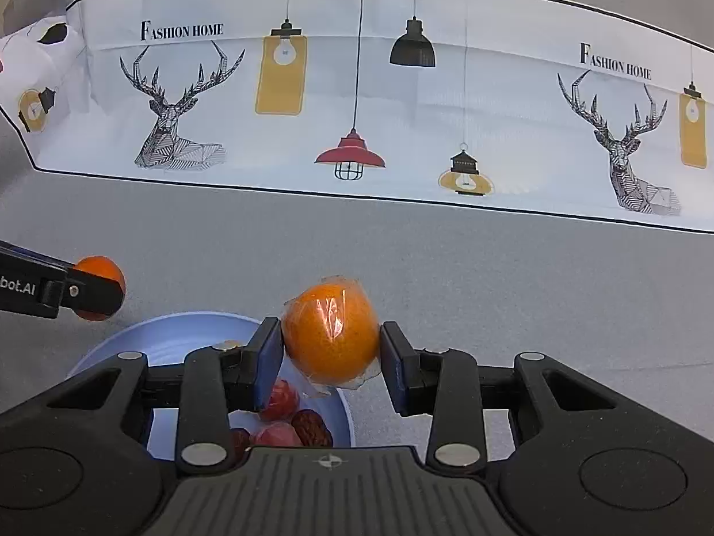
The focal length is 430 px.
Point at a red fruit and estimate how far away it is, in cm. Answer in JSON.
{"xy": [279, 433], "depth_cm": 22.7}
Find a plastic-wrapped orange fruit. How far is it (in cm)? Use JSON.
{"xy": [330, 327], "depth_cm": 13.3}
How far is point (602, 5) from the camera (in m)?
0.459
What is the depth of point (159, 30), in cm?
54.5
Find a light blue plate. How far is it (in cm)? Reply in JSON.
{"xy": [167, 337], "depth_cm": 29.7}
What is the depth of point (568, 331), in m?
0.318
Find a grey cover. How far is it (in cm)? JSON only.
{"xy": [682, 322], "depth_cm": 31.1}
